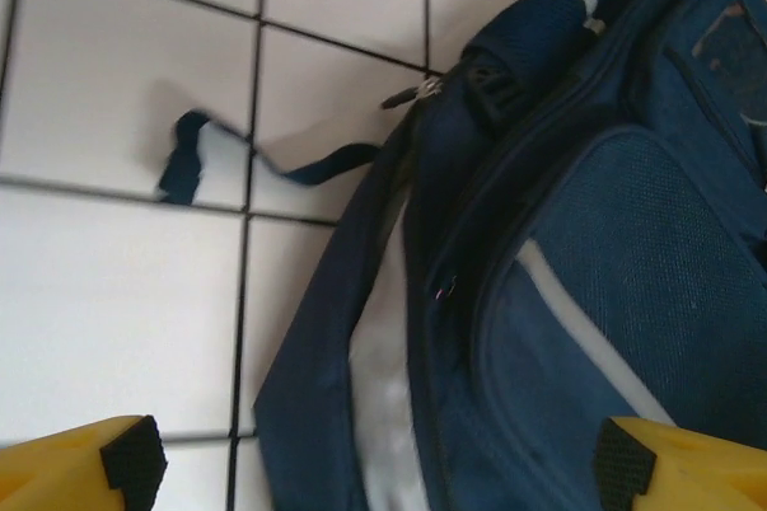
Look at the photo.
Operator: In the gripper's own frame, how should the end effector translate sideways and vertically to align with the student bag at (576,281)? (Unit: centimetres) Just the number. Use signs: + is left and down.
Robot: (-7.9, +2.4)
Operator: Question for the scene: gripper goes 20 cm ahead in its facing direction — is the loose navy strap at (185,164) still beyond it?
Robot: no
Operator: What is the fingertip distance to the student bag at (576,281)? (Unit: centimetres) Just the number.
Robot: 13.3
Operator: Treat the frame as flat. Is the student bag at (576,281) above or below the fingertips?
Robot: above
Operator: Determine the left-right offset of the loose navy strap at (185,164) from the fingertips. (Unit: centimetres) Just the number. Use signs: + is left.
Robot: +8.4
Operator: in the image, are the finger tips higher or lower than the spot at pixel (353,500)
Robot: higher
